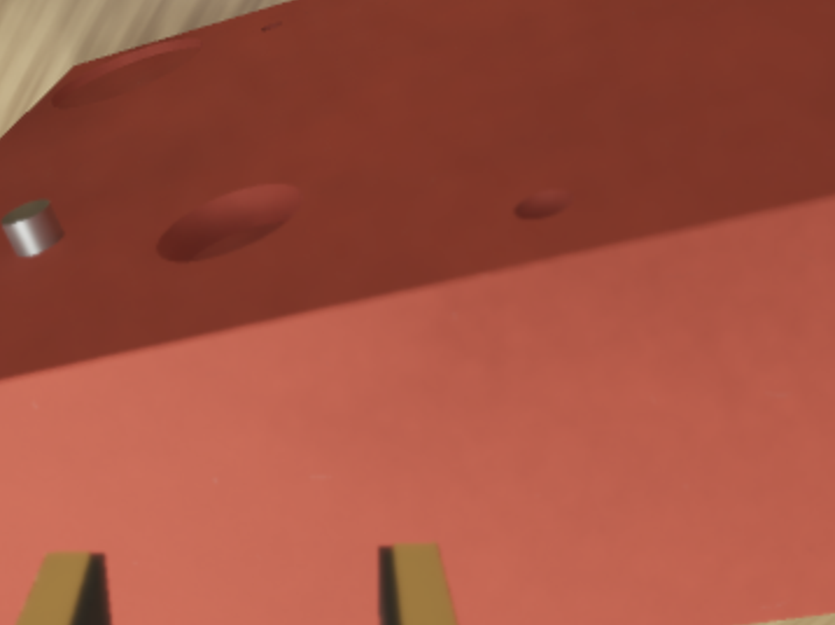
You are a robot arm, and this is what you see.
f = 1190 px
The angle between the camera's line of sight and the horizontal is 59 deg.
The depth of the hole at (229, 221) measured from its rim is 8 millimetres.
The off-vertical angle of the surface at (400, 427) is 90 deg.
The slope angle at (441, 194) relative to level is 90 deg.
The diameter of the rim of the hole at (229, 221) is 29 millimetres.
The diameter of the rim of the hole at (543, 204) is 9 millimetres.
